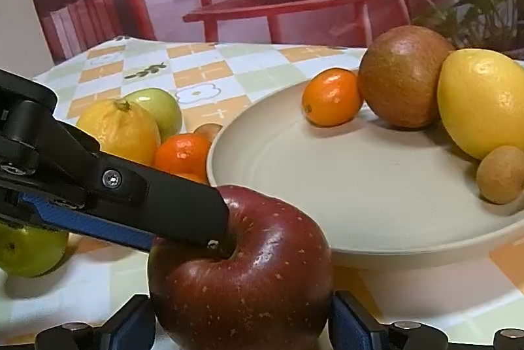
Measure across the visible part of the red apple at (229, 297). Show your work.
Real span ≈ 5.2 cm
Edges: (177, 342), (317, 224)
Span in pixels = √((317 − 177)² + (342 − 224)²) = 183 px
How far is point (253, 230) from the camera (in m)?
0.133
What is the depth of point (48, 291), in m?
0.244
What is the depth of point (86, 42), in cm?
93.9
